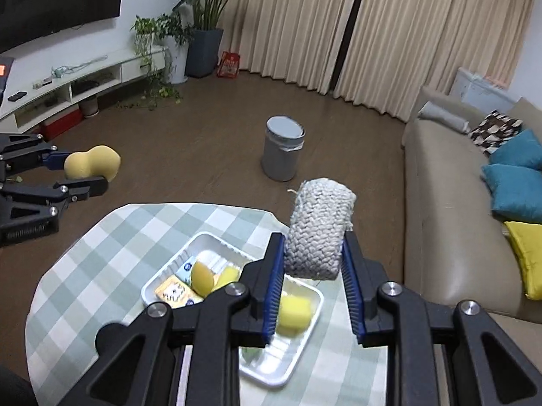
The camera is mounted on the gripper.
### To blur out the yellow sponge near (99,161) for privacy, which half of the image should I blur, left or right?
left

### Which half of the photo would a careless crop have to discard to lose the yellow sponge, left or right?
left

